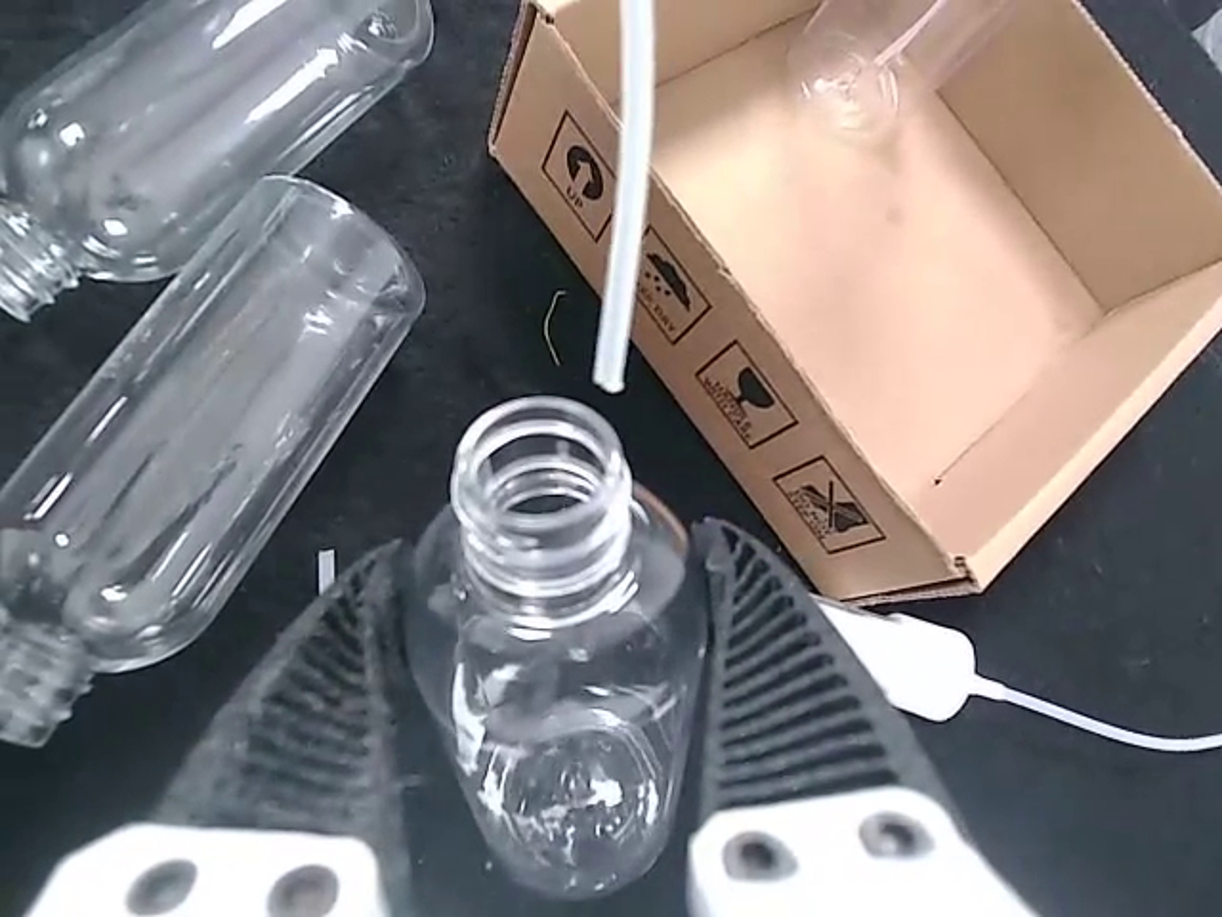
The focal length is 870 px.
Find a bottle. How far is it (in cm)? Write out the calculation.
Pixel: (558, 612)
Endpoints: (426, 703), (704, 585)
Apparent size = √((704 - 426)² + (703 - 585)²) = 302 px
Physical size ≈ 4.0 cm
Distance from the camera = focal length × physical size / apparent size = 870 × 4.0 / 302 = 11.5 cm
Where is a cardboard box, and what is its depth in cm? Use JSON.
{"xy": [913, 333], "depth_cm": 25.5}
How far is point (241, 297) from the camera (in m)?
0.170
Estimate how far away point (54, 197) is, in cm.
17.2
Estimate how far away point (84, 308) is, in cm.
18.9
